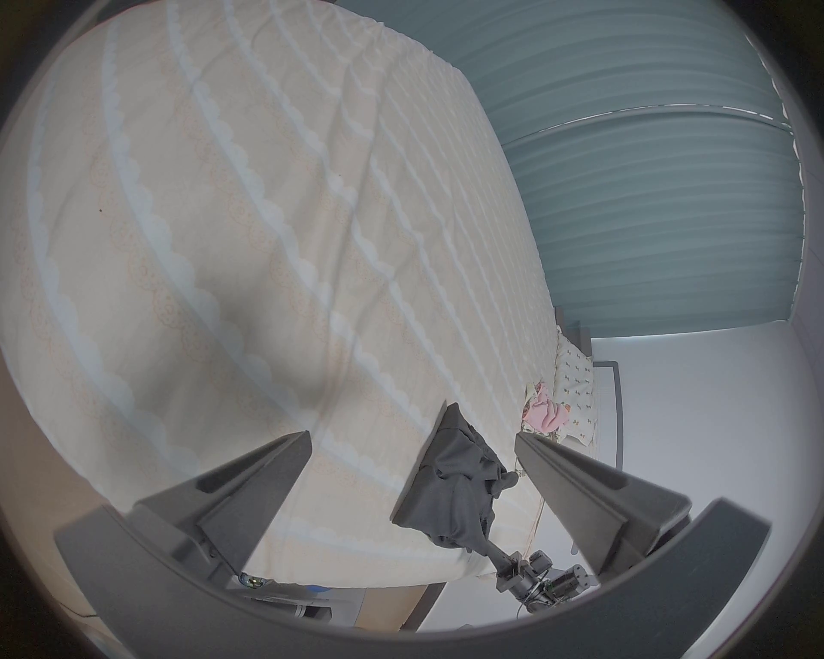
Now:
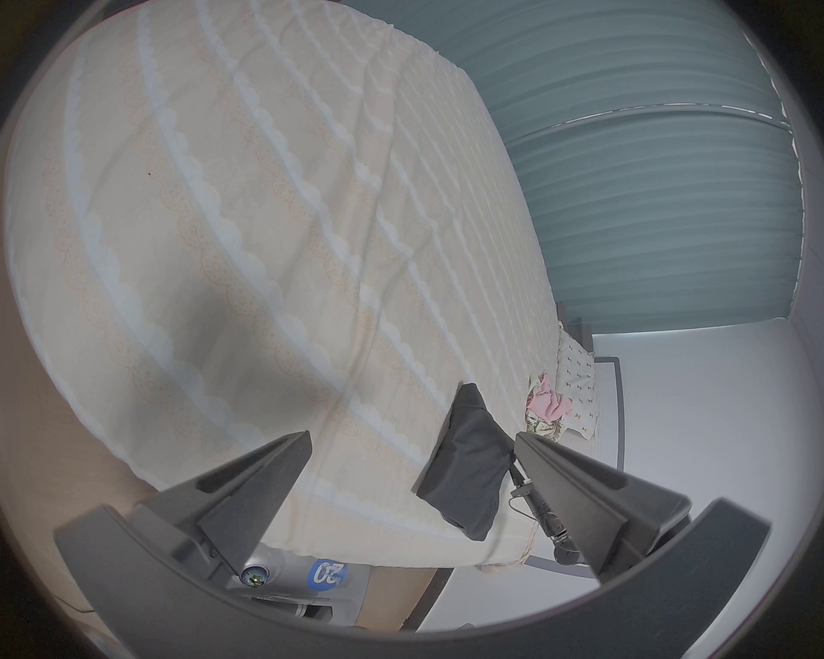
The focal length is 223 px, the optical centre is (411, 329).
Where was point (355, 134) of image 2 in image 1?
[329, 141]
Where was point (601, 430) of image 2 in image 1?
[599, 436]
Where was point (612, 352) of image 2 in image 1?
[611, 356]
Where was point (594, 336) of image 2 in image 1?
[593, 340]
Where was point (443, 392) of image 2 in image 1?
[430, 418]
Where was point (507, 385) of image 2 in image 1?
[501, 400]
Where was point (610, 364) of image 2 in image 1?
[609, 369]
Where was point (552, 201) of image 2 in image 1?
[551, 204]
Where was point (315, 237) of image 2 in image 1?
[278, 265]
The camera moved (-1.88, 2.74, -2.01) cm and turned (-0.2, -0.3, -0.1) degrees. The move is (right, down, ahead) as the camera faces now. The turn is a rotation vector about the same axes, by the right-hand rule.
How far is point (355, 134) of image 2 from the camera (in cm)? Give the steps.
Same point in image 1: (329, 141)
Lens distortion: too large to triangulate
Estimated depth ≈ 19.2 cm
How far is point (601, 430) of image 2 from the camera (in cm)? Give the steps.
Same point in image 1: (599, 436)
Lens distortion: too large to triangulate
Estimated depth ≈ 106.0 cm
